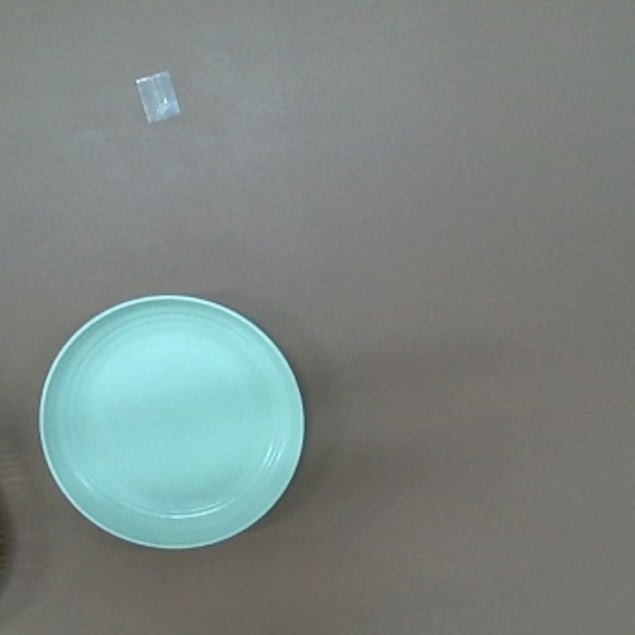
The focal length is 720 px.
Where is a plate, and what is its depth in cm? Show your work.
Position in the image: (170, 423)
Edge pixels: (39, 421), (303, 421)
Apparent size = 303 − 39 = 264 px
True size ≈ 19.8 cm
Distance from the camera = focal length × true size / apparent size = 720 × 19.8 / 264 = 54.0 cm
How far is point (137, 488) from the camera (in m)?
0.57
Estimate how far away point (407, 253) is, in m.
0.53
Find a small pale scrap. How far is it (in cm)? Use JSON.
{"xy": [159, 96], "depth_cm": 50.2}
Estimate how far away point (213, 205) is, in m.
0.52
